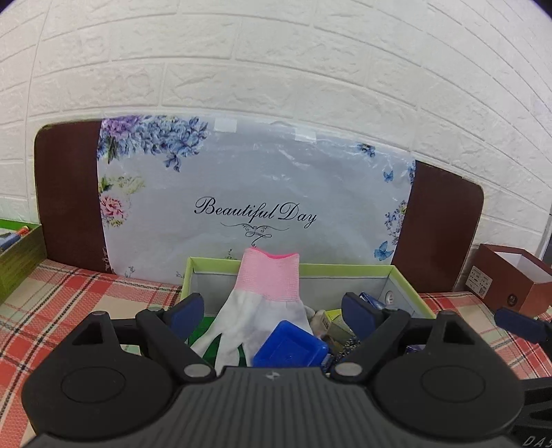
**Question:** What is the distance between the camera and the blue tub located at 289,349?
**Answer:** Roughly 0.205 metres

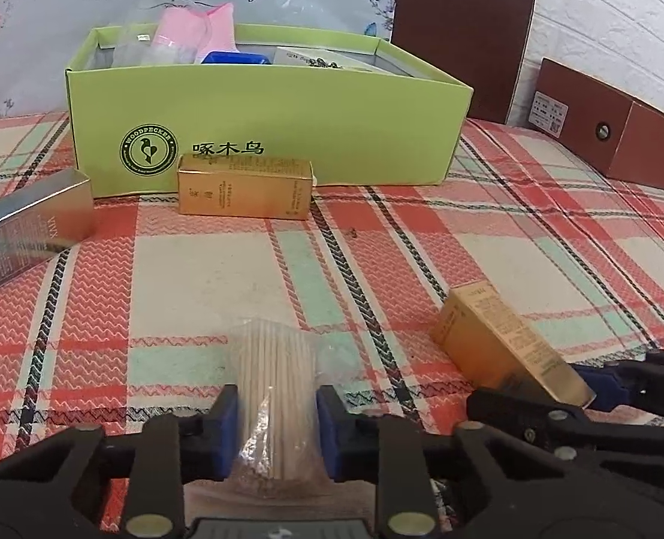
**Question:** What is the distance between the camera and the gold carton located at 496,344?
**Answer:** Roughly 0.177 metres

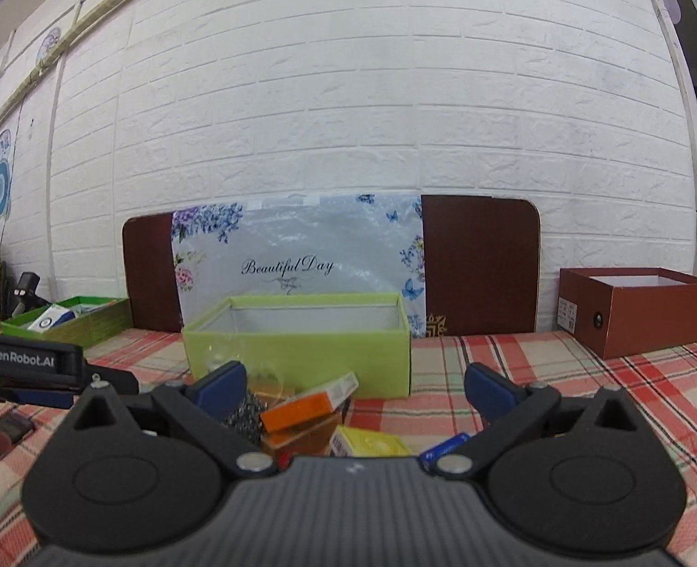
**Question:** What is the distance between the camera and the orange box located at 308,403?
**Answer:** Roughly 0.264 metres

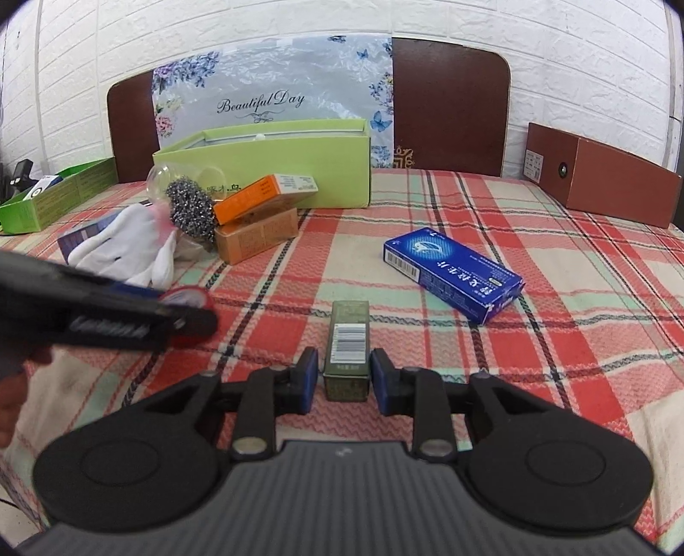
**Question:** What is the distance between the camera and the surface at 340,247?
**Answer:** Roughly 0.291 metres

